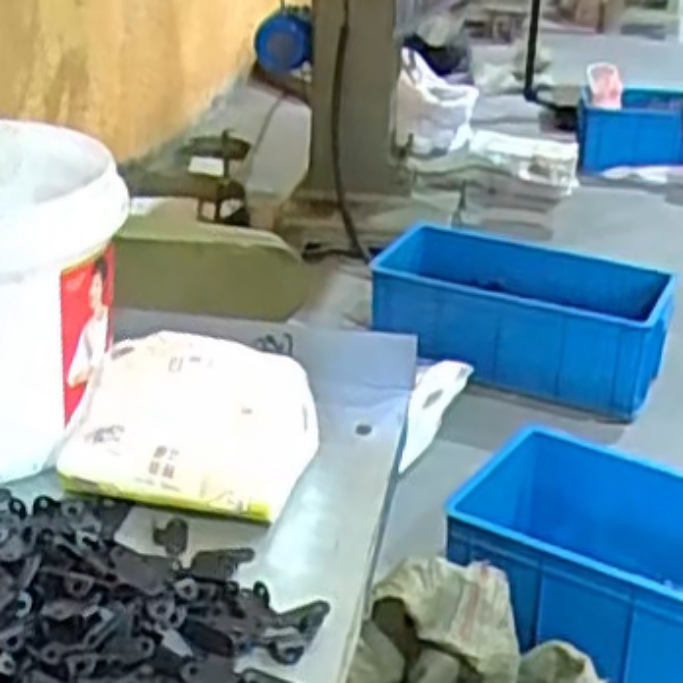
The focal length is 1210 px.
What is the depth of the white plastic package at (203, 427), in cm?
64.2
